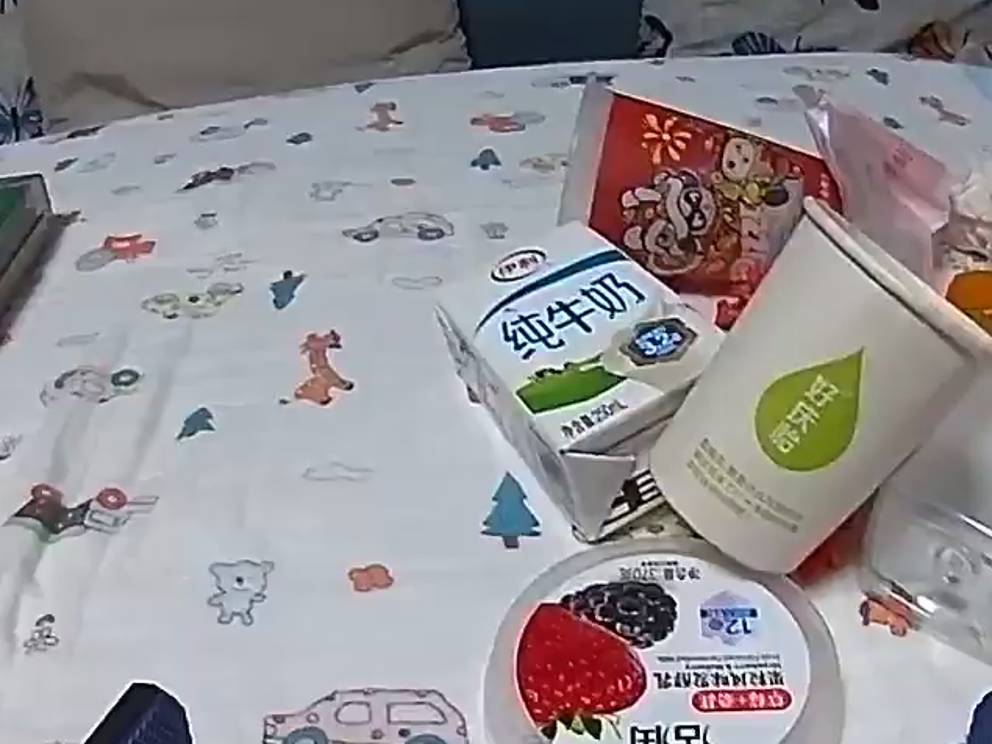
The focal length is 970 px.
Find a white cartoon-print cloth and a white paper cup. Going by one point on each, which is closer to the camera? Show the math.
White cartoon-print cloth: pixel (222, 475), depth ≈ 32.3 cm
White paper cup: pixel (847, 355), depth ≈ 21.5 cm
Depths: 21.5 < 32.3
Closer: white paper cup
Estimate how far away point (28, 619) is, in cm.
26.5
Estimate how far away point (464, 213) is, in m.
0.473
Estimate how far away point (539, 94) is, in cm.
61.9
